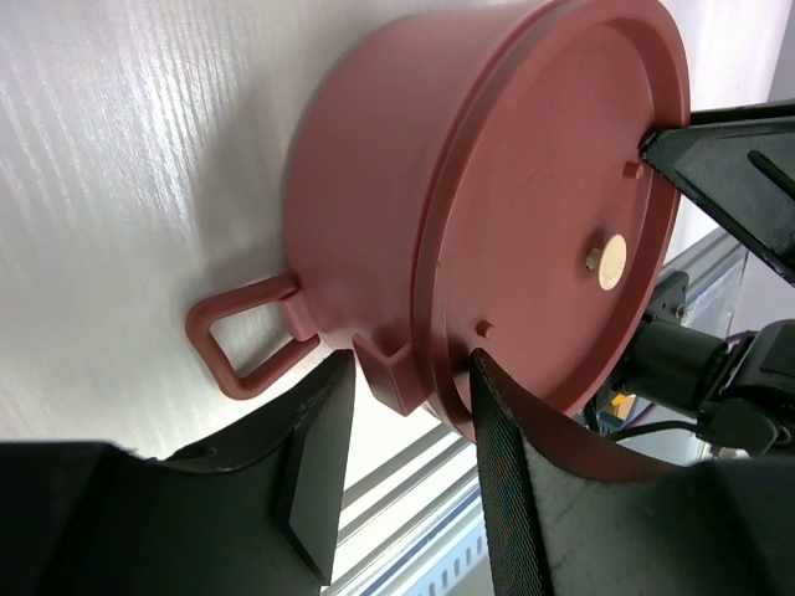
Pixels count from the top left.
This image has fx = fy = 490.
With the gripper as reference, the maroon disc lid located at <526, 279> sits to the right.
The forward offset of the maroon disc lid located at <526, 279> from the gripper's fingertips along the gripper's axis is 2 centimetres.
